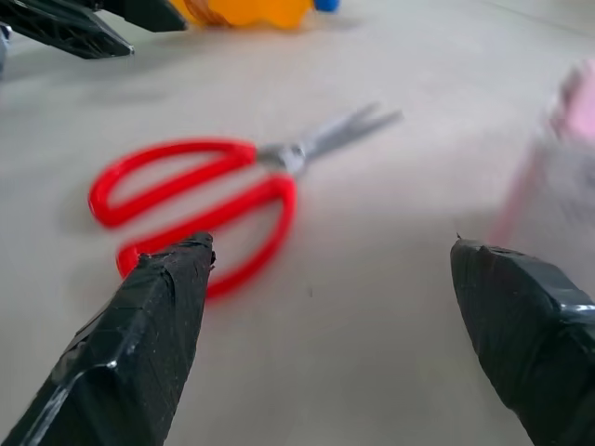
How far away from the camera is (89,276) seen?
12.9 cm

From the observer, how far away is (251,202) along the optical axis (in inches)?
5.79

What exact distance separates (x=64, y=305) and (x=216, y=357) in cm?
5.9

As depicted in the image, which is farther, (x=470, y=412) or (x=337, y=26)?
(x=337, y=26)

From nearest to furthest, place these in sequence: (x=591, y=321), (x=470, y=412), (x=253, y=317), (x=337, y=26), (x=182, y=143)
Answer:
(x=591, y=321) → (x=470, y=412) → (x=253, y=317) → (x=182, y=143) → (x=337, y=26)

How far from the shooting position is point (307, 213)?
143 millimetres

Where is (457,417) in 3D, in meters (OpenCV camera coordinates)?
(0.039, 0.046, 0.085)

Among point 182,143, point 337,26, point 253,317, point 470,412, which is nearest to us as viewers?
point 470,412

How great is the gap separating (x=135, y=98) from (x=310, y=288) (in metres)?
0.172

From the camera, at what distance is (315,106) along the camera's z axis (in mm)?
197

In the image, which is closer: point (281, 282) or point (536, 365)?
point (536, 365)

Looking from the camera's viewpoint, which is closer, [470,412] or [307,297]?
[470,412]

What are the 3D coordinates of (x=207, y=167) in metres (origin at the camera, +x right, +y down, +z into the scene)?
(-0.038, -0.024, 0.164)

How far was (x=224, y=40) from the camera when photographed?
27.4 cm

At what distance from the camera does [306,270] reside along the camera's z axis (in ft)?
0.405

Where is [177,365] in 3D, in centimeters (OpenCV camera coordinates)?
(-2.3, 2.8, 7.2)

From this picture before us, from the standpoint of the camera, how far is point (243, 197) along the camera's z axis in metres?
0.148

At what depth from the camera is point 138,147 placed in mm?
186

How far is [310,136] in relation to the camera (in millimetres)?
178

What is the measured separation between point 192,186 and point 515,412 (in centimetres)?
13.6

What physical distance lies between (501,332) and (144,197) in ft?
0.444
